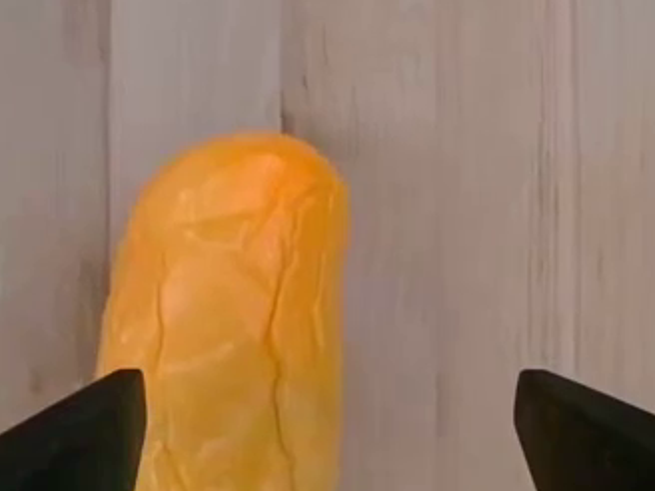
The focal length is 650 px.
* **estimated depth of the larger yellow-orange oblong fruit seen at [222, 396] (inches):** 4.9
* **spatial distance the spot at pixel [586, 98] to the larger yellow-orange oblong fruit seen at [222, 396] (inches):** 6.2
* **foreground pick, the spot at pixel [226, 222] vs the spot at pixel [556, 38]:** spot at pixel [226, 222]
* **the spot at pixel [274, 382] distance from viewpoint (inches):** 5.0
